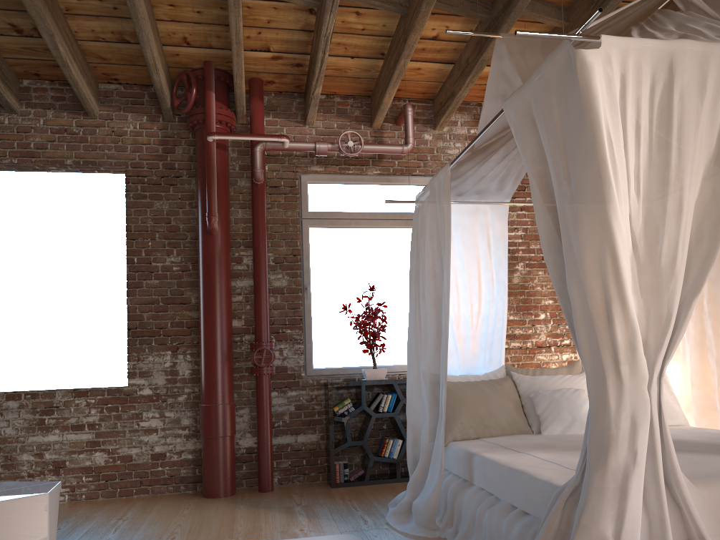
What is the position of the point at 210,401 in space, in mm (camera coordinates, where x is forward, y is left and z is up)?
(4907, 1156, -1026)

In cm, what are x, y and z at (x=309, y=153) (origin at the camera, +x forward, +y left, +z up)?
(566, 44, 101)

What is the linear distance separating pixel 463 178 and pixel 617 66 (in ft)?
6.42

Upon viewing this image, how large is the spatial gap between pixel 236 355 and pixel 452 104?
276 cm

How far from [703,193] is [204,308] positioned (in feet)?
12.3

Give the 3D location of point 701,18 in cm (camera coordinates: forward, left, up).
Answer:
(293, -157, 115)

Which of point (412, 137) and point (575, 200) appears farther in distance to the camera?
point (412, 137)

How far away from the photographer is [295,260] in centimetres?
549

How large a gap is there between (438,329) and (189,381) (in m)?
2.37

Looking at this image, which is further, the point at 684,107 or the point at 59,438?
the point at 59,438

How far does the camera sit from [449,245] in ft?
11.7

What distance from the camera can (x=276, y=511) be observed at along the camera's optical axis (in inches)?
167

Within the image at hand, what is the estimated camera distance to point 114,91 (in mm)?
5469

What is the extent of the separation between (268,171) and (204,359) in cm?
171

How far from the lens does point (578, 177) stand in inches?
87.1

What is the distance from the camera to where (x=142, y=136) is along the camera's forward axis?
214 inches

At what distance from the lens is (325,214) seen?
18.6 ft

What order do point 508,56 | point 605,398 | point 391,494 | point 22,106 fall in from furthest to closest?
point 22,106 → point 391,494 → point 508,56 → point 605,398

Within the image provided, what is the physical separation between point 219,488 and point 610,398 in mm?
3574

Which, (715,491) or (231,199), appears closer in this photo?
(715,491)

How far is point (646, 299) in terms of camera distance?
2.17 meters

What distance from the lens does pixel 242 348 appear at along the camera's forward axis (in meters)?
5.31

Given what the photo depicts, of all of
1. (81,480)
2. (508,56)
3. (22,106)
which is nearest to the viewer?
(508,56)
